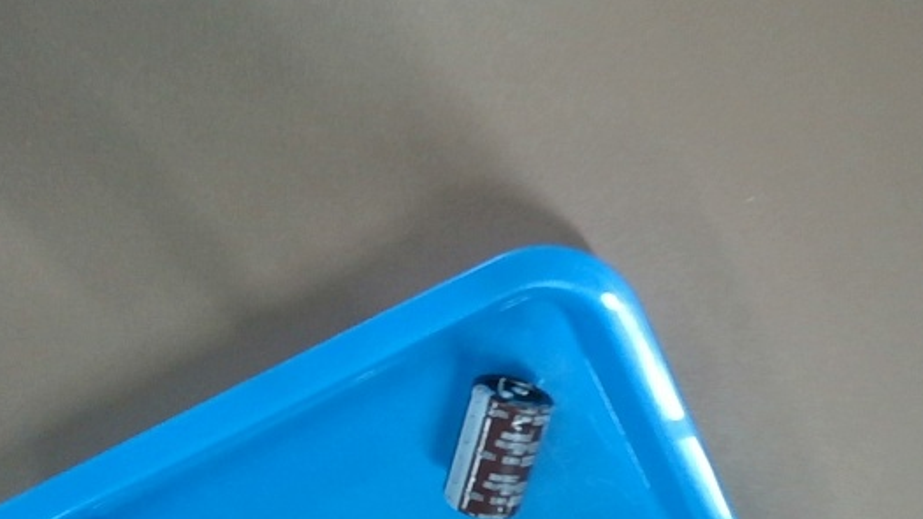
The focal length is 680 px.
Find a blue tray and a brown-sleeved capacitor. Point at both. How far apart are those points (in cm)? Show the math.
Blue tray: pixel (257, 486), depth ≈ 25.6 cm
Brown-sleeved capacitor: pixel (503, 447), depth ≈ 23.4 cm
Offset across the image ≈ 9.7 cm
Depth offset = 25.6 - 23.4 = 2.2 cm
Straight-line distance = sqrt(offset across the image^2 + depth offset^2) = sqrt(9.7^2 + 2.2^2) = 9.9 cm
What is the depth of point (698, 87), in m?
0.24
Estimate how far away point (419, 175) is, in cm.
23.6
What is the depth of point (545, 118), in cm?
23.7
